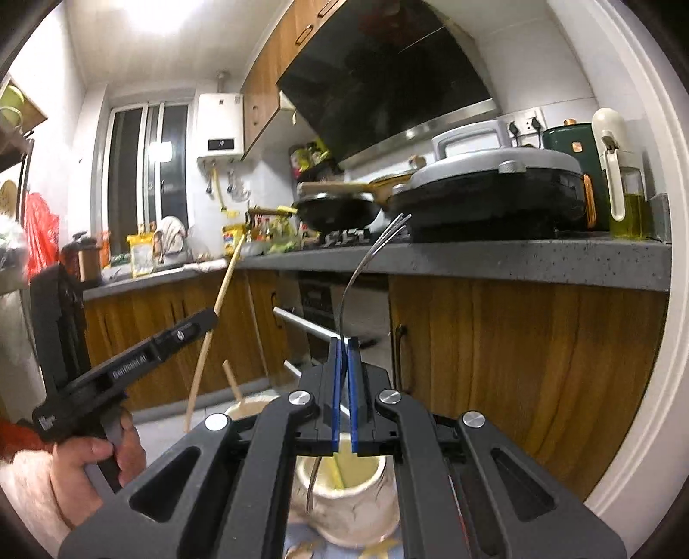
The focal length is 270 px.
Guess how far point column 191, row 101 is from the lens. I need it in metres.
1.579
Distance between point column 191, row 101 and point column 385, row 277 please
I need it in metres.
2.297
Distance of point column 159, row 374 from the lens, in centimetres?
110.3
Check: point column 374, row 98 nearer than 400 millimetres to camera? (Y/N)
N
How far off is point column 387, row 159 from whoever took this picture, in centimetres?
112.2
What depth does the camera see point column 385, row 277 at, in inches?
19.1
